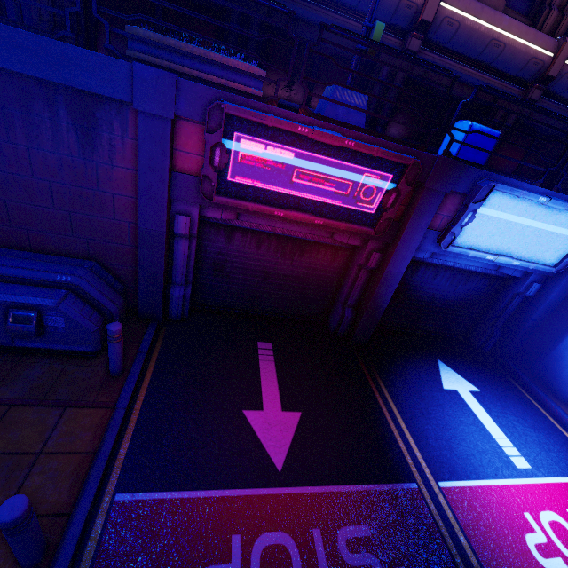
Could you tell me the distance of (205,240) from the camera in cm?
654

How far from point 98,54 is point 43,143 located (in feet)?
5.76

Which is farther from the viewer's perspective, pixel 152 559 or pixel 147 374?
pixel 147 374

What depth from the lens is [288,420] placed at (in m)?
5.31

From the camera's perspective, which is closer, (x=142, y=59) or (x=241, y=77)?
(x=142, y=59)

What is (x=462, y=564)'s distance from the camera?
4039mm

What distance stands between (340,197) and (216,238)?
2.92 metres

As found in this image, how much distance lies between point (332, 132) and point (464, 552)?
6.67 m

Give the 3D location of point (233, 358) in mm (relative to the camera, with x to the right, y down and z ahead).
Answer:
(-1106, 1655, 6266)

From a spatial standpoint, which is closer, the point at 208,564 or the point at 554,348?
the point at 208,564

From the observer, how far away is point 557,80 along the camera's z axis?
9875 mm

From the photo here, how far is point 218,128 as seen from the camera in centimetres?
441

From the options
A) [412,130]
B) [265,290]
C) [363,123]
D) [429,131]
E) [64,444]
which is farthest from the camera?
[412,130]

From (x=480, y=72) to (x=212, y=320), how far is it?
39.4ft

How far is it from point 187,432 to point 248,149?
4762 mm

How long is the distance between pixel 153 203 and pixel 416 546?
269 inches

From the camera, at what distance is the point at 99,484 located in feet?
12.1

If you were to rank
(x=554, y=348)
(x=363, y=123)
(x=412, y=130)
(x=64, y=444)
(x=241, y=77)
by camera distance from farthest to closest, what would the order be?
(x=412, y=130) > (x=554, y=348) > (x=363, y=123) > (x=241, y=77) > (x=64, y=444)

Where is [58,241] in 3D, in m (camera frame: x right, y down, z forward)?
(-4.39, -0.82, 5.52)

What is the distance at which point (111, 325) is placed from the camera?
4516 millimetres

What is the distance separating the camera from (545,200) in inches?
228

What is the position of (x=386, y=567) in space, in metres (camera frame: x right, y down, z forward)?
(1.37, 3.79, 3.79)

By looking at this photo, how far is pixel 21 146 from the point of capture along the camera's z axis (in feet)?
15.3
